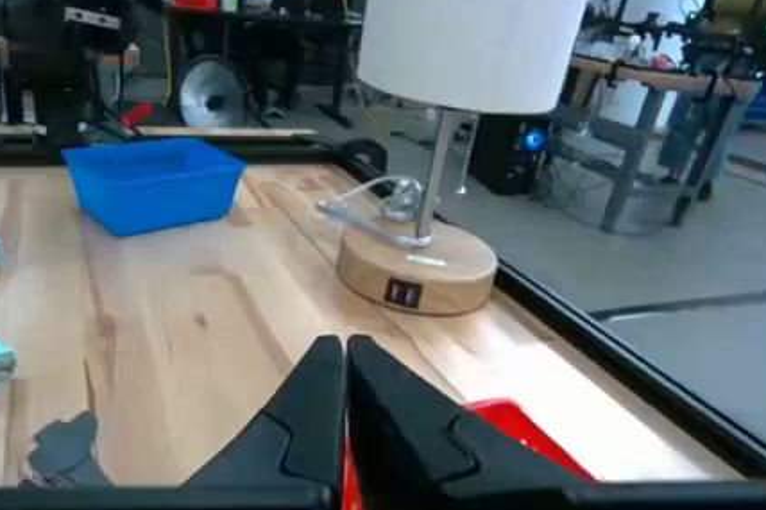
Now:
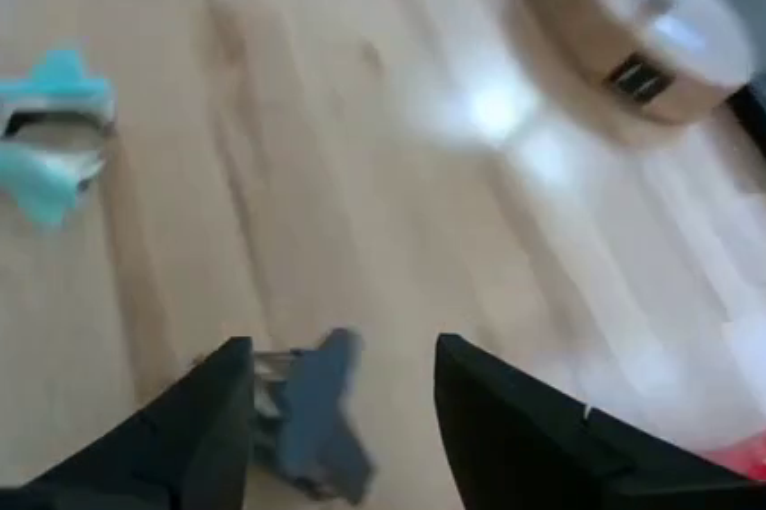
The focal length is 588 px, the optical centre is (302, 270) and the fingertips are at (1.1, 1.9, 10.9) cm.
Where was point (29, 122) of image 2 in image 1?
out of view
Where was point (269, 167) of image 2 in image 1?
[115, 380]
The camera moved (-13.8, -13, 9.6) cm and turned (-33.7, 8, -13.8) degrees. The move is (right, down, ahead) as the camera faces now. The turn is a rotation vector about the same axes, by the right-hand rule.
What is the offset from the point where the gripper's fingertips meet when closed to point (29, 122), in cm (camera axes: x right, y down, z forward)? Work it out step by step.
In image 1: out of view, so can't triangulate
Depth by eye ≈ 16.8 cm
Right of the camera = (x - centre x) * depth / focal length = (29 - 302) * 16.8 / 588 = -7.8 cm
Down from the camera = (y - centre y) * depth / focal length = (122 - 270) * 16.8 / 588 = -4.2 cm
Offset = (right, down, depth) - fingertips = (-7.8, -4.2, 16.8) - (1.1, 1.9, 10.9) = (-8.9, -6.1, 5.9) cm
Is that point where the fingertips would close? no
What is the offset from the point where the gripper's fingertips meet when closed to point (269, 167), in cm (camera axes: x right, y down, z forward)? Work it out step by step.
In image 1: (115, 380)
Lens distortion: small
Corrected for the turn = (115, 380) rotated by (33.7, -8, 13.8) degrees = (17, -53)
Parallax in x = 17 - 269 = -252 px
Pixels from centre = 17 - 302 = -285 px
Depth = (focal length * move right - pixels from centre * move ahead) / parallax = (588 * (-13.8) - (-285) * 9.6) / (-252) = (-8114.4 - (-2736)) / (-252) = -5378.4 / (-252) = 21.3 cm
Right of the camera = (x - centre x) * depth / focal length = (269 - 302) * 21.3 / 588 = -1.2 cm
Down from the camera = (y - centre y) * depth / focal length = (167 - 270) * 21.3 / 588 = -3.7 cm
Offset = (right, down, depth) - fingertips = (-1.2, -3.7, 21.3) - (1.1, 1.9, 10.9) = (-2.3, -5.6, 10.4) cm
Is that point where the fingertips would close? no
